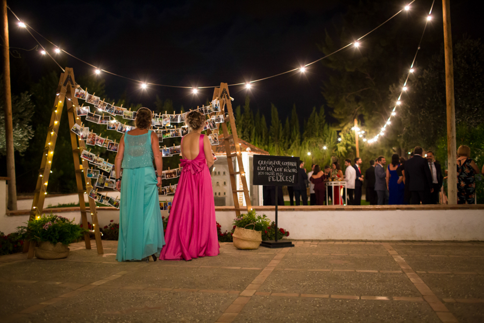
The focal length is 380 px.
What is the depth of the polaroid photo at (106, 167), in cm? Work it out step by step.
Endpoints: (102, 164), (112, 168)
Real span ~ 18.1 cm
Span in the image = sqrt((112 - 102)**2 + (168 - 164)**2) = 11 px
Depth = focal length * real span / span in the image = 380 * 18.1 / 11 = 625.3 cm
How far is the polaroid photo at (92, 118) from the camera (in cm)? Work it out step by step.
Endpoints: (86, 115), (99, 119)
Real span ~ 22.9 cm
Span in the image = sqrt((99 - 86)**2 + (119 - 115)**2) = 14 px
Depth = focal length * real span / span in the image = 380 * 22.9 / 14 = 621.6 cm
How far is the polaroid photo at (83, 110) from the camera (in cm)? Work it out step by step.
Endpoints: (76, 111), (89, 111)
Real span ~ 21.8 cm
Span in the image = 89 - 76 = 13 px
Depth = focal length * real span / span in the image = 380 * 21.8 / 13 = 637.2 cm
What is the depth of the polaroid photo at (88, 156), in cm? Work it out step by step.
Endpoints: (81, 154), (93, 159)
Real span ~ 21.9 cm
Span in the image = sqrt((93 - 81)**2 + (159 - 154)**2) = 13 px
Depth = focal length * real span / span in the image = 380 * 21.9 / 13 = 640.2 cm
